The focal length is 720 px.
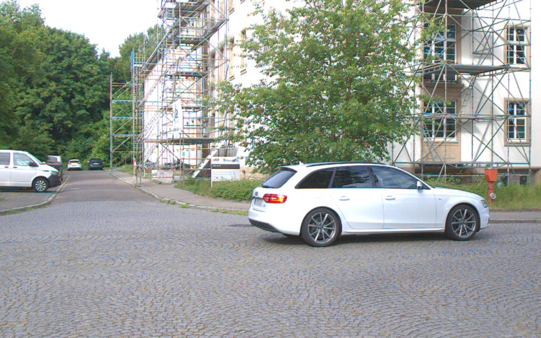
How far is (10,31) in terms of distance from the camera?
6245 centimetres

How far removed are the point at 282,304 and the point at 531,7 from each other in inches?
1238

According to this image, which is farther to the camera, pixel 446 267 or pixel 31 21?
pixel 31 21

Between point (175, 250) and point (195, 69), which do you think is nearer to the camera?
point (175, 250)

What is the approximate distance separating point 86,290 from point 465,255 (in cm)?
589

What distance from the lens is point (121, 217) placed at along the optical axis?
18917mm

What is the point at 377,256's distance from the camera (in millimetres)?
11147

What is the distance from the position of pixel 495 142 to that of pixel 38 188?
2227 centimetres

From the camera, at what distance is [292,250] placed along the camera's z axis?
12031 mm

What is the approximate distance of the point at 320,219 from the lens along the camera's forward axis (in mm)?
12437

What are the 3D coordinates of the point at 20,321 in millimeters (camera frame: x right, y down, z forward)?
(-2307, 1341, 6798)

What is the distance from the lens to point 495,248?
1202cm

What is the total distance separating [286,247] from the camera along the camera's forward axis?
12.3 meters

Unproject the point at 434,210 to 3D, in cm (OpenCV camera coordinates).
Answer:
(300, 73, 1303)

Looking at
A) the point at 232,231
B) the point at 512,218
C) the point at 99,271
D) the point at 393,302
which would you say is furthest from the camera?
the point at 512,218

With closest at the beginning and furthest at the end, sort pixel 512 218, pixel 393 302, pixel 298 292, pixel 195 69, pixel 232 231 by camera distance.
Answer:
pixel 393 302, pixel 298 292, pixel 232 231, pixel 512 218, pixel 195 69

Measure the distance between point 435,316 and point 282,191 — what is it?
18.4 feet

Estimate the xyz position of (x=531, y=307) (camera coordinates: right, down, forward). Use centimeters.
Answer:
(278, 141, 752)

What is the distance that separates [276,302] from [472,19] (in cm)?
2922

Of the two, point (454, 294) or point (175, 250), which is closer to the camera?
point (454, 294)

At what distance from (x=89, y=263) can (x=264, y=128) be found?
19.3 m

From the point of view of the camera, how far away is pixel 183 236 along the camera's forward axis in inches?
544

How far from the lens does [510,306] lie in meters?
7.52
